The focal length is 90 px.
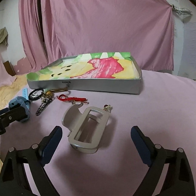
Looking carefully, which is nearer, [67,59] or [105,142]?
[105,142]

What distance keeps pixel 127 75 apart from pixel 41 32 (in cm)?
149.9

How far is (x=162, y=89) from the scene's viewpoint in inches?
8.10

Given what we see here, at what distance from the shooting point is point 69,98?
18.5 centimetres

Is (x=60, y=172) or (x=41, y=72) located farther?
(x=41, y=72)

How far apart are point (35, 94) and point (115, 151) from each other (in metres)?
0.251

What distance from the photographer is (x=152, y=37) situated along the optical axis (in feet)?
2.314

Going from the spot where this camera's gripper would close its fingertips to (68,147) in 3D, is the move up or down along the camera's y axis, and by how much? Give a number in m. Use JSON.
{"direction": "down", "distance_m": 0.028}

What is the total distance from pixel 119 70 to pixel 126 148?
0.812 feet

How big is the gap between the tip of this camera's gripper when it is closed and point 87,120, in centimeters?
1.6

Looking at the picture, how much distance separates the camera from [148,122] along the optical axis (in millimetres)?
135

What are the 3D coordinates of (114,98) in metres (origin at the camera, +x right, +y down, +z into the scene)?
(0.033, 0.001, 0.190)

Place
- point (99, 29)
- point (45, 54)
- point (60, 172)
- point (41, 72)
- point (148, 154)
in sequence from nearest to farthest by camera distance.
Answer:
point (148, 154)
point (60, 172)
point (41, 72)
point (99, 29)
point (45, 54)

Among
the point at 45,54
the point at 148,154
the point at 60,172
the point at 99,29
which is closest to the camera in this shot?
the point at 148,154

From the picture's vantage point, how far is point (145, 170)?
78 millimetres

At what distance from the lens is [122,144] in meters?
0.113

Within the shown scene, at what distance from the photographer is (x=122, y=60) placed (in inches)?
13.54

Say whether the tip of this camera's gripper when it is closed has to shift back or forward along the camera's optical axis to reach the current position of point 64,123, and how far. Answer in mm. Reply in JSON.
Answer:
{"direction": "back", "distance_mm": 28}

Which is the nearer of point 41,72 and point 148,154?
point 148,154

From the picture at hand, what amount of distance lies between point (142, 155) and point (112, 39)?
3.348 ft

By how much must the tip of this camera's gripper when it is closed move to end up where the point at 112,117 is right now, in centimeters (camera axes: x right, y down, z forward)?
(2.6, -0.9, 2.5)

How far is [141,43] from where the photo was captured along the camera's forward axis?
2.583 ft

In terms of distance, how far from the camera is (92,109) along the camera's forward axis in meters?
0.128

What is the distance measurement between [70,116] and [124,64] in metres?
0.295

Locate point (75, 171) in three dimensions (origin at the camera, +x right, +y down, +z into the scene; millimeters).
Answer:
(-28, 91, 87)

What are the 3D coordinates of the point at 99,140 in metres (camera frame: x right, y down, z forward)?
(0.001, 0.046, 0.094)

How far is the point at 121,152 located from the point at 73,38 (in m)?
1.081
